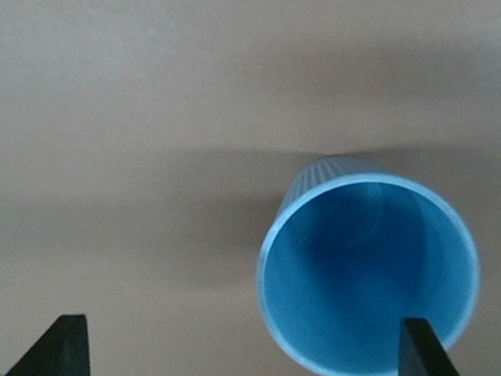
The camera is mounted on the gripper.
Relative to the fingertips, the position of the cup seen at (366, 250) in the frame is higher.
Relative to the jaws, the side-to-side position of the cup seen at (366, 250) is 60 mm to the right.
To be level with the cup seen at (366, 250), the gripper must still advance 136 mm.
